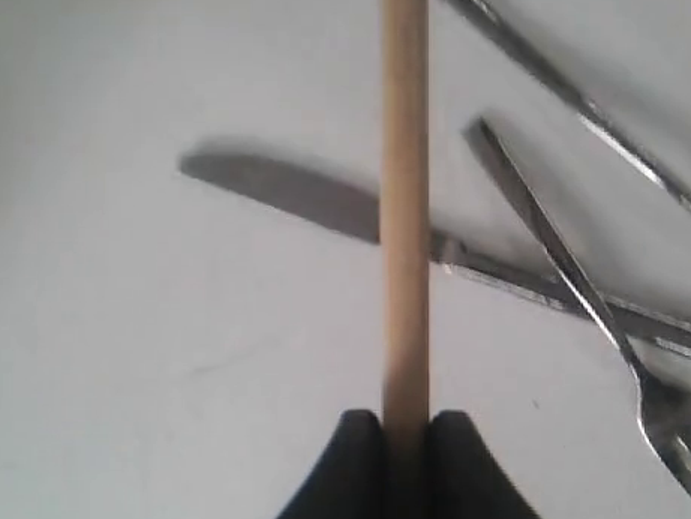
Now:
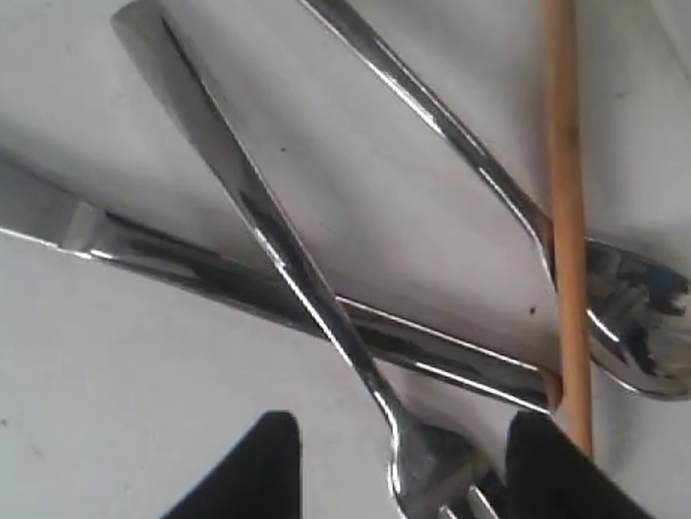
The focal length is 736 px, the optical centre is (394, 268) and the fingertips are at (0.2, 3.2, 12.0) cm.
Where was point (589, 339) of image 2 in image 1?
out of view
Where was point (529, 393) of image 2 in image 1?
out of view
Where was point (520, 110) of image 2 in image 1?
out of view
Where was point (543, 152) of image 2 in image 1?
out of view
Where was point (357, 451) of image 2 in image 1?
[614, 398]
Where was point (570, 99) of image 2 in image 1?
out of view
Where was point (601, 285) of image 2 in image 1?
out of view
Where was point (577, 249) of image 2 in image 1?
out of view
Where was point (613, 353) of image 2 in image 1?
out of view
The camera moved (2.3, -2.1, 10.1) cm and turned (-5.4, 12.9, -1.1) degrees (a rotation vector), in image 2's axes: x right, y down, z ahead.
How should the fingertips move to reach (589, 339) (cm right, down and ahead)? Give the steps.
In image 1: out of view, so can't triangulate
Depth ≈ 16.2 cm
Right of the camera = (x - centre x) × depth / focal length = (589 - 394) × 16.2 / 736 = 4.3 cm
Down from the camera = (y - centre y) × depth / focal length = (339 - 268) × 16.2 / 736 = 1.6 cm
From the fingertips = (right, down, depth) - fingertips = (4.3, 1.6, 16.2) - (0.2, 3.2, 12.0) = (4.1, -1.6, 4.2) cm
Between the fingers? no
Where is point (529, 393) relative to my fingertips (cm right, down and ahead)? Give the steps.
In image 1: out of view, so can't triangulate
Depth ≈ 16.8 cm
Right of the camera = (x - centre x) × depth / focal length = (529 - 394) × 16.8 / 736 = 3.1 cm
Down from the camera = (y - centre y) × depth / focal length = (393 - 268) × 16.8 / 736 = 2.9 cm
From the fingertips = (right, down, depth) - fingertips = (3.1, 2.9, 16.8) - (0.2, 3.2, 12.0) = (2.9, -0.3, 4.8) cm
Between the fingers? no
